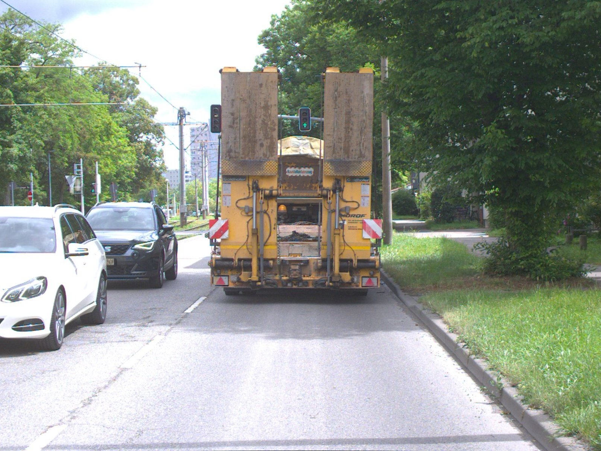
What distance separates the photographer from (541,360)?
34.2 ft

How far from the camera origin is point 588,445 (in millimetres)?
7495

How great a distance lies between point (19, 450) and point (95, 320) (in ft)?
25.7

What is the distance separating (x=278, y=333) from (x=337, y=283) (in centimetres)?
346

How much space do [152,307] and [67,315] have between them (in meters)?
6.01

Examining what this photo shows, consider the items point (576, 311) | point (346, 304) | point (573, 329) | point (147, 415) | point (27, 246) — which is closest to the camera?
point (147, 415)

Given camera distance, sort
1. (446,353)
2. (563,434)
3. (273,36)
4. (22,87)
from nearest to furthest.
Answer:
1. (563,434)
2. (446,353)
3. (22,87)
4. (273,36)

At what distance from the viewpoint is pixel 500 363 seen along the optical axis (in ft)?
34.9

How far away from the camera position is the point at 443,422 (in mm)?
9128

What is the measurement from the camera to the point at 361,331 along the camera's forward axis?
15.6 meters

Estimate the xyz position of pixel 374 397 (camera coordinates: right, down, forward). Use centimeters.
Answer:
(60, 138, 1040)

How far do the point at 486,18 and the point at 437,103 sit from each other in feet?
12.0

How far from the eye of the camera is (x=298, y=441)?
8319mm

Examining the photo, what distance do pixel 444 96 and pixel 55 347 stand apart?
8.72 meters

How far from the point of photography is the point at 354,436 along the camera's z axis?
8514 millimetres

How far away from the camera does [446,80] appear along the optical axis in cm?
2159

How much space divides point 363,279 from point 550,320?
520cm

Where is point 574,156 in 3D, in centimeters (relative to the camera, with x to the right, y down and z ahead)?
(439, -109, 2061)

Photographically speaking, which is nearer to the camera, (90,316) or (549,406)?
(549,406)

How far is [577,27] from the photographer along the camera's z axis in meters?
17.2

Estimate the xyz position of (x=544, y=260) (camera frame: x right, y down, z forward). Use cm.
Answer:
(397, 57, 2099)

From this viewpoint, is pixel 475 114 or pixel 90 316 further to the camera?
pixel 475 114

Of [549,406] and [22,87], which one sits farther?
[22,87]
